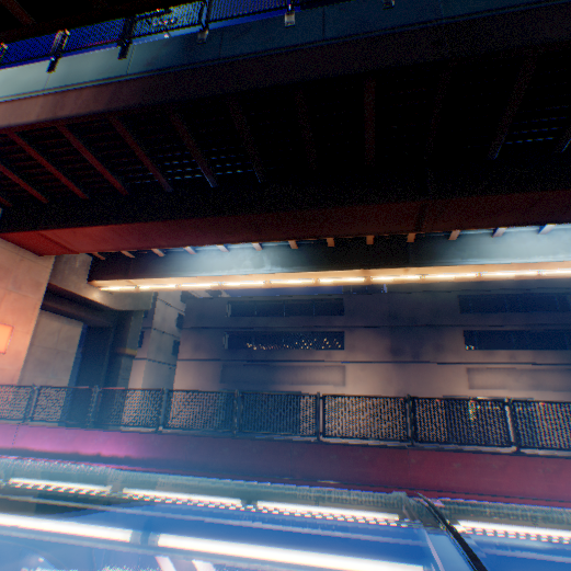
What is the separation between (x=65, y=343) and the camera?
20612 mm

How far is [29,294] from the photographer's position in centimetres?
1524

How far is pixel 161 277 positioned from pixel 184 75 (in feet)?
35.3

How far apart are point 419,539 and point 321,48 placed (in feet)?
32.0

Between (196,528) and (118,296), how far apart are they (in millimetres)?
20303

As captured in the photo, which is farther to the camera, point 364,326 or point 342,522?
point 364,326

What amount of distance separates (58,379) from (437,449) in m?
20.0

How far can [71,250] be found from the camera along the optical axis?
15001 mm

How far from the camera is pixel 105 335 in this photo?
22685 mm

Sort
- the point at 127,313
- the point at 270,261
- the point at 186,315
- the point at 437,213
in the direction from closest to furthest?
the point at 437,213
the point at 270,261
the point at 127,313
the point at 186,315

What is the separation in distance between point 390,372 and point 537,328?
11998 mm

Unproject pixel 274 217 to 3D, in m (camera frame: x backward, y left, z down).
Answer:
(-11.62, 0.35, -2.29)

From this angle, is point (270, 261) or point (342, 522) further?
point (270, 261)

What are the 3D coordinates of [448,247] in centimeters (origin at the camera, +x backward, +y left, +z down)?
(-1519, -717, -171)

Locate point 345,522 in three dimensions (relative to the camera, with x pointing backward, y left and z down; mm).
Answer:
(-5441, -919, 3555)

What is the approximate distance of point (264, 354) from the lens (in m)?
32.0

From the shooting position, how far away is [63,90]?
10.3 m

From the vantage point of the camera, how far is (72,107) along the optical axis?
32.4ft

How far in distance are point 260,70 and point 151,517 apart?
9.36m

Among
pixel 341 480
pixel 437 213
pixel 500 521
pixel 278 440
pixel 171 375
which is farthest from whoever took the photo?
pixel 171 375

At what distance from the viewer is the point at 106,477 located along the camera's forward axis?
647 centimetres

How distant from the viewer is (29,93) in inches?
416

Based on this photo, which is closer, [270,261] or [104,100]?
[104,100]
